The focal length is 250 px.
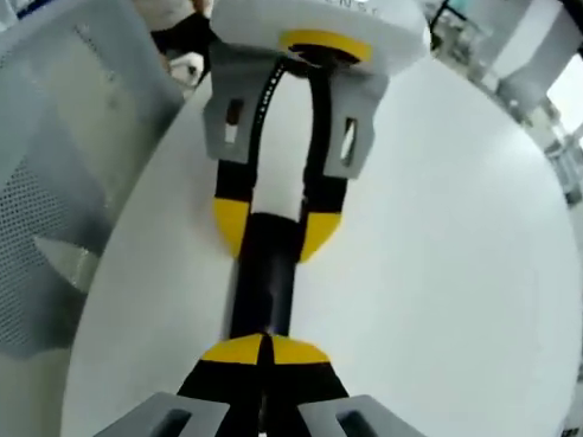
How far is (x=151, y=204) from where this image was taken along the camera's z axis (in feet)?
0.56

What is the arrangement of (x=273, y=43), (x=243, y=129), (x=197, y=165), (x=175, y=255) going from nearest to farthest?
(x=273, y=43) < (x=243, y=129) < (x=175, y=255) < (x=197, y=165)

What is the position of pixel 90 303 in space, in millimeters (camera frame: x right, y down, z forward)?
(-142, 64, 130)

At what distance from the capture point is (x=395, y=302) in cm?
19.0

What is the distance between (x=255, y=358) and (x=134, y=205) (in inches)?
6.00

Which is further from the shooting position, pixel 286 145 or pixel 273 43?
pixel 286 145

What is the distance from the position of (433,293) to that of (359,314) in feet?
0.28

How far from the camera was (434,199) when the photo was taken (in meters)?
0.25

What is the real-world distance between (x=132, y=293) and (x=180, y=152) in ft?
0.41

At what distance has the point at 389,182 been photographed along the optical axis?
239mm

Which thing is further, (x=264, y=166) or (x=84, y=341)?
(x=264, y=166)

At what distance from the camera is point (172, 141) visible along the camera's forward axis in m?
0.20

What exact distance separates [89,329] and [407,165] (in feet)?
1.10

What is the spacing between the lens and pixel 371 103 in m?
0.12

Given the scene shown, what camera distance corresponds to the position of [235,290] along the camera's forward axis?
0.16 m

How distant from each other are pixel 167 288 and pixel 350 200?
6.45 inches

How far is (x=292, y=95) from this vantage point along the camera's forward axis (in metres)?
0.26

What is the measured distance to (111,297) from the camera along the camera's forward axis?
137 mm

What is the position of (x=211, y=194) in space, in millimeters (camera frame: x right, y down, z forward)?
(-62, -18, 188)

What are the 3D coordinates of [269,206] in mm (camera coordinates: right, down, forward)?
(-17, -9, 196)

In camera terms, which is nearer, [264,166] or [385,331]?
[385,331]

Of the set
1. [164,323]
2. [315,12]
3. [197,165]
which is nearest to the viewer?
[315,12]

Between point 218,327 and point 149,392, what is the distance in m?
0.07
